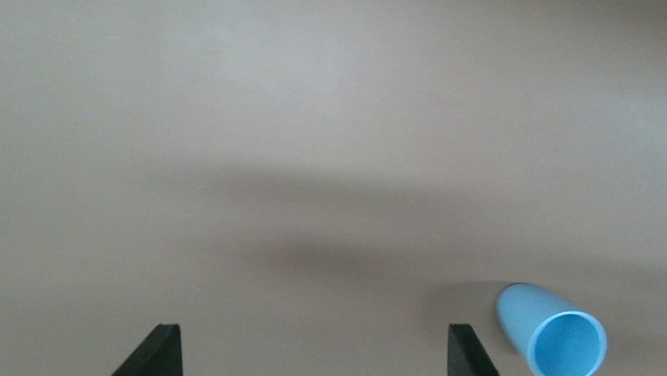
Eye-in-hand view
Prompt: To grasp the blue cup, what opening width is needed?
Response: Around 76 mm

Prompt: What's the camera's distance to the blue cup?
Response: Around 489 mm

